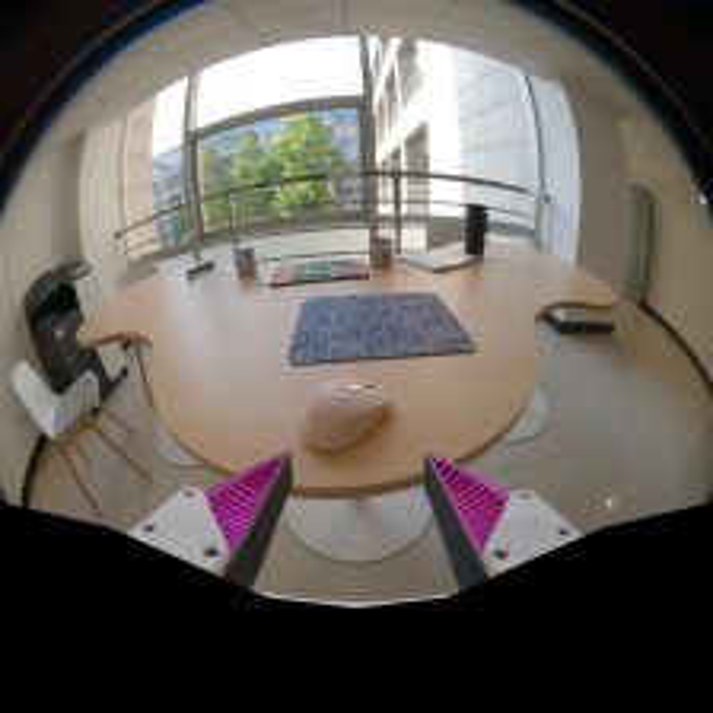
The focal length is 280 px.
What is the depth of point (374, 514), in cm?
92.2
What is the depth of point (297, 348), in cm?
44.9
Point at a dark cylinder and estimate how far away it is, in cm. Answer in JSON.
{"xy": [475, 218], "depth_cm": 89.5}
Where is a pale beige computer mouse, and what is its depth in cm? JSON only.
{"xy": [338, 412], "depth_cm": 28.3}
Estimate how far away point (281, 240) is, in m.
2.088
